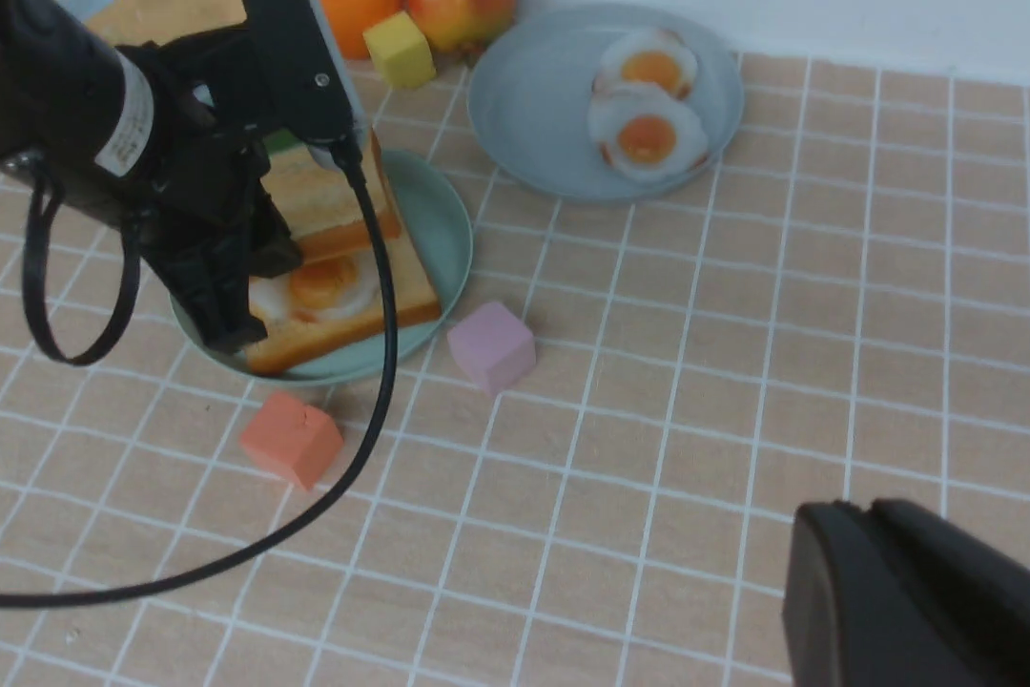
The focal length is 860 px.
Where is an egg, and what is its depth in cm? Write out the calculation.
Pixel: (648, 58)
Edges: (602, 57), (698, 67)
Size in the image = sqrt((698 - 602)^2 + (67 - 57)^2) = 97 px
True size: about 6.8 cm
Depth = focal length * true size / size in the image = 860 * 6.8 / 97 = 60.3 cm
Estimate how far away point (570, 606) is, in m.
0.432
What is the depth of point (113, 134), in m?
0.303
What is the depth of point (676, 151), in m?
0.573
